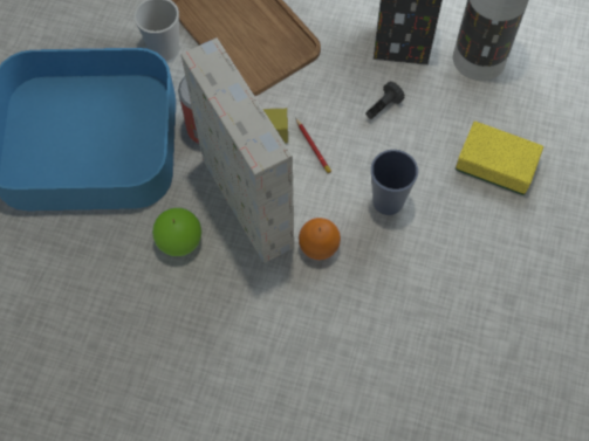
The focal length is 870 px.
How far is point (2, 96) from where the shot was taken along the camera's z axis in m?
1.374

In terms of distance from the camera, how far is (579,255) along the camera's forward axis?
1286 millimetres

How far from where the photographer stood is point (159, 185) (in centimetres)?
129.8

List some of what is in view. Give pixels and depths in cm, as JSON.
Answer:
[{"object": "sponge", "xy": [499, 158], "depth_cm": 131.2}, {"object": "cup", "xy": [392, 177], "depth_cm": 130.6}, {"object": "bolt", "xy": [390, 96], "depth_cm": 137.6}, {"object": "box", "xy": [241, 149], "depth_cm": 104.8}]

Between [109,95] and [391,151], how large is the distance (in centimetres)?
47.5

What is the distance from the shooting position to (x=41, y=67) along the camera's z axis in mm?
1400

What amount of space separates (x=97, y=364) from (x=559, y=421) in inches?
25.20

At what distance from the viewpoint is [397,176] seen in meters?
1.299

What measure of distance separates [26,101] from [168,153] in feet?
0.919

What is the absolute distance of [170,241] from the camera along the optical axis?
1.239 meters

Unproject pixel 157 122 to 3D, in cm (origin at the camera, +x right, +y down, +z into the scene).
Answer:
(-21.7, -15.6, 138.6)

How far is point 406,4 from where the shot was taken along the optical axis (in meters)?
1.302

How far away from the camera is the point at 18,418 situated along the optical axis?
3.907 feet

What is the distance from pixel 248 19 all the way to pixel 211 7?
6.9cm

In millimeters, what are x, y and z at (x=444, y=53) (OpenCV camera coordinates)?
(248, -277, 1442)
